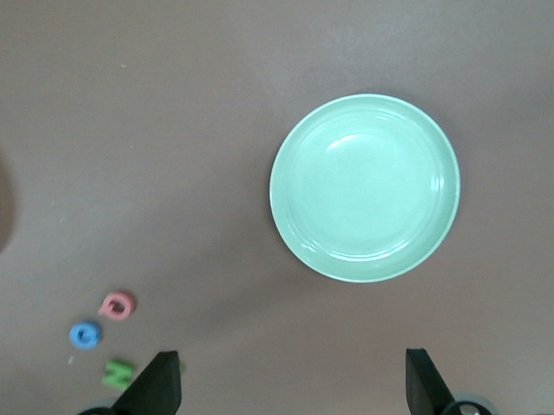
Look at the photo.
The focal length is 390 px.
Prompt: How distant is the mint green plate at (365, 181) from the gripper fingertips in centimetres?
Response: 28.0

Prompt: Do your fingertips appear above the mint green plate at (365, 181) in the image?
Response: no

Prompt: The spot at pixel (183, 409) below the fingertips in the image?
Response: yes

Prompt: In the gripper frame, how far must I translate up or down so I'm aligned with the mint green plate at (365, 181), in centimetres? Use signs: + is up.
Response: 6.9

